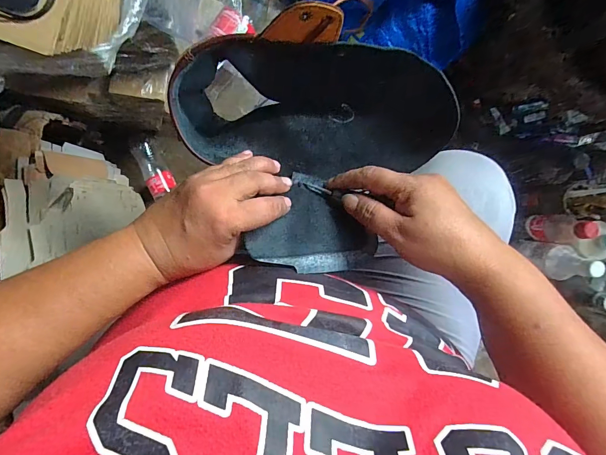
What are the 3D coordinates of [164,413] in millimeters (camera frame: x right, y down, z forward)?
(-55, 73, 135)

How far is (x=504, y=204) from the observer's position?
393 millimetres

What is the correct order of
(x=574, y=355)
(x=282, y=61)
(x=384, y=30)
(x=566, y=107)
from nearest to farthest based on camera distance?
(x=574, y=355) → (x=282, y=61) → (x=566, y=107) → (x=384, y=30)

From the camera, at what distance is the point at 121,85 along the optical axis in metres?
0.51

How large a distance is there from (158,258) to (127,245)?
25mm

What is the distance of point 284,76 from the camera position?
1.071ft

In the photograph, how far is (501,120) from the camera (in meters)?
0.77

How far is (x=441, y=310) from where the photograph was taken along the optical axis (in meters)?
0.37

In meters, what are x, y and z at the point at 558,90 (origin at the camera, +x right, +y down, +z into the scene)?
(0.362, -0.196, 0.550)

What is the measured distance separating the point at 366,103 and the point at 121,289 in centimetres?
26.3

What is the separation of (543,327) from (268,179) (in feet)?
0.72

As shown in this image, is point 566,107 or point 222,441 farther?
point 566,107

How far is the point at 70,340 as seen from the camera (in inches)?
9.21

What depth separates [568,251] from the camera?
0.73 meters

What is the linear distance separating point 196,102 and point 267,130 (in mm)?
78

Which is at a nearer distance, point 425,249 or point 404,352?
point 404,352

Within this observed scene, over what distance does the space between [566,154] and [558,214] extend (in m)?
0.12

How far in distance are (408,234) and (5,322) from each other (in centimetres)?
28.4

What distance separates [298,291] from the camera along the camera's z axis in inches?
10.49

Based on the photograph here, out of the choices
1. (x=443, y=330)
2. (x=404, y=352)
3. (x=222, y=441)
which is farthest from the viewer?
(x=443, y=330)

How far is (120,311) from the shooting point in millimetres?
253

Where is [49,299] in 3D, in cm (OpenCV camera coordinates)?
(-17.3, 4.9, 22.4)

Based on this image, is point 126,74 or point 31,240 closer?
point 31,240
